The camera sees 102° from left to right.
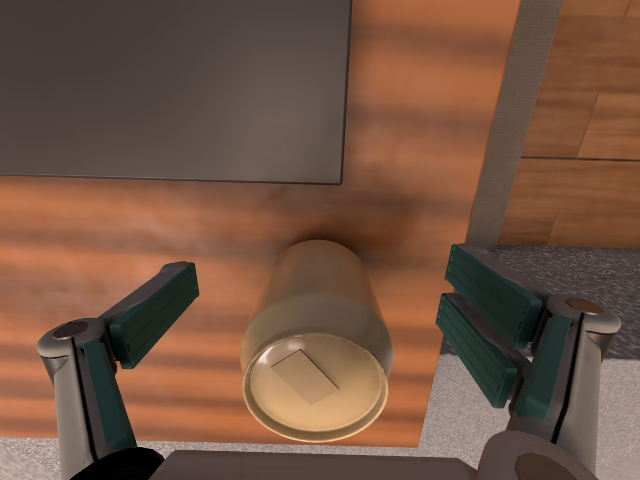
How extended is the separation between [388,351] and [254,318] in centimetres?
5.5

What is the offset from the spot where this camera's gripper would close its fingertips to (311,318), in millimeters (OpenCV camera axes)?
(-3, 8, -35)

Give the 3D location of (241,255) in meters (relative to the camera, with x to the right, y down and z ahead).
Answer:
(-0.053, 0.010, 0.176)

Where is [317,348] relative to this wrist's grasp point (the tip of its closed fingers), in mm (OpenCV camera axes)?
(-1, 18, -35)

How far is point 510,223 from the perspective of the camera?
0.64 metres

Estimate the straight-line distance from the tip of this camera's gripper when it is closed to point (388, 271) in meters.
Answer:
0.07

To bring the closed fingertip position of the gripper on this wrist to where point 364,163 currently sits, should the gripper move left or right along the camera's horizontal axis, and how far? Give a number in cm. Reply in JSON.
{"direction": "right", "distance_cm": 2.7}

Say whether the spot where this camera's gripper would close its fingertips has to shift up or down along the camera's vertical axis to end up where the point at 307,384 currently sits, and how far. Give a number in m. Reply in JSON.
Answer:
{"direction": "down", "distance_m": 0.034}

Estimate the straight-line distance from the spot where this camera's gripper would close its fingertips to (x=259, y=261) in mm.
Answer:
64

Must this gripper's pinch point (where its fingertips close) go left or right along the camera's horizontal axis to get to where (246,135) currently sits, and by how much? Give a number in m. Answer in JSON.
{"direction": "left", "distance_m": 0.039}

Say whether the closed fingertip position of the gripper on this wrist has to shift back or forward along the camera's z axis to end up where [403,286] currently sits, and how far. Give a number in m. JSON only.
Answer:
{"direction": "forward", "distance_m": 0.055}

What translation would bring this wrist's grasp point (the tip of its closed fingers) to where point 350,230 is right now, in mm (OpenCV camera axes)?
(20, -27, 41)

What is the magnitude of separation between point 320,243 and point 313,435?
9.1cm

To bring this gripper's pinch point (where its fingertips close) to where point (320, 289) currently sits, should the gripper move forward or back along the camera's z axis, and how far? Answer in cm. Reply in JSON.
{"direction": "back", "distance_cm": 2.5}

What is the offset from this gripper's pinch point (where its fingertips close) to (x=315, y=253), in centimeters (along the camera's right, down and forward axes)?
(-0.2, -1.4, 1.0)

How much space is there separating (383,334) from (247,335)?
54 mm

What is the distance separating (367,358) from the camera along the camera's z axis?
0.312 feet

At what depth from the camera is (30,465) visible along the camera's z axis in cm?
37.0

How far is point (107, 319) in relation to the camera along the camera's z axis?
85 millimetres

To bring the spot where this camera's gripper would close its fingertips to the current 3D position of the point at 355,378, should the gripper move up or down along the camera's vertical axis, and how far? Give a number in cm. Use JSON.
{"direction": "down", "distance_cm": 3.2}
